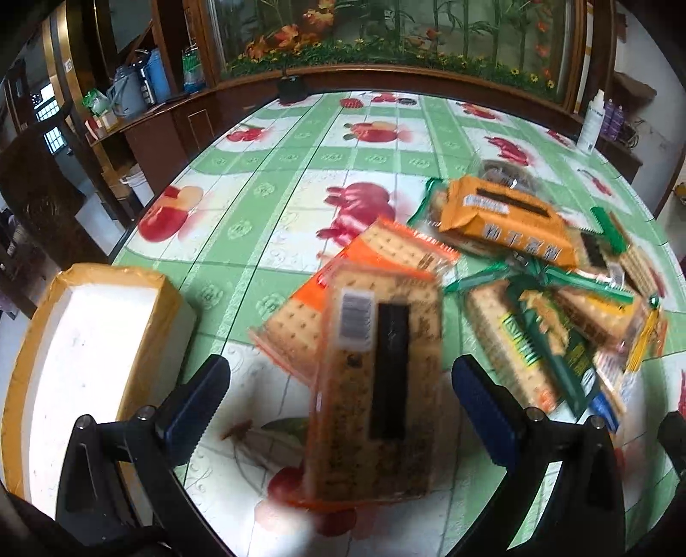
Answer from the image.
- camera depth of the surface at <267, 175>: 261 millimetres
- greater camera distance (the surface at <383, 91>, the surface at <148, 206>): The surface at <383, 91>
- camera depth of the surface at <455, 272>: 171 millimetres
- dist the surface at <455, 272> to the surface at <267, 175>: 213 millimetres
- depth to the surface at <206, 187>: 261 millimetres
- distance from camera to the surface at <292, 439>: 116 millimetres
